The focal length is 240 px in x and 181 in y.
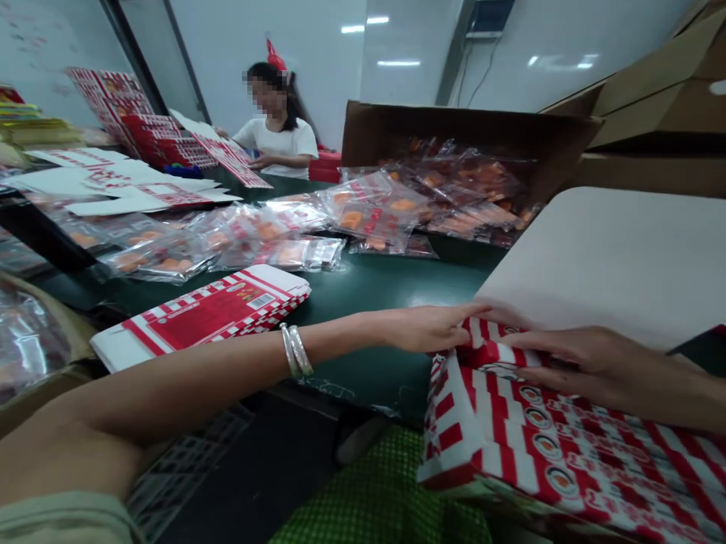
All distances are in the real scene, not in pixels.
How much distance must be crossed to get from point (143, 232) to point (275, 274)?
0.49m

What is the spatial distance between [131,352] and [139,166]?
125.6 centimetres

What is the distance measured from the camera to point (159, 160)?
4.179 ft

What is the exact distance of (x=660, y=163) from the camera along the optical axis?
80.9cm

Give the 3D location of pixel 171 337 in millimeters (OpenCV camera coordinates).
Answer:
(-271, 123, 333)

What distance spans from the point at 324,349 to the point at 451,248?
0.68 metres

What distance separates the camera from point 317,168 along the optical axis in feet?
6.32

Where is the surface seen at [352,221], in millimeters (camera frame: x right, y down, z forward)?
(-29, -197, 697)

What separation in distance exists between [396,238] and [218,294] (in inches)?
19.03

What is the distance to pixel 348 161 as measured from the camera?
2.702 feet

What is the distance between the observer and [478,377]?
0.23 meters

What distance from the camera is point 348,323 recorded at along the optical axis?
197 mm

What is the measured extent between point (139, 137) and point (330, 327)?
178.3cm

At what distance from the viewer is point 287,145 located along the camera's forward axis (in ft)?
4.29

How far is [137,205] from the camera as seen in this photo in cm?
73.3

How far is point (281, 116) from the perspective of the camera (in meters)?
1.25

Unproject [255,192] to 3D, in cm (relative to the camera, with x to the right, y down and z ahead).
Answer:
(-67.4, -66.5, 147.6)

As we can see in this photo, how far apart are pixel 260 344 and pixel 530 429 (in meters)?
0.23
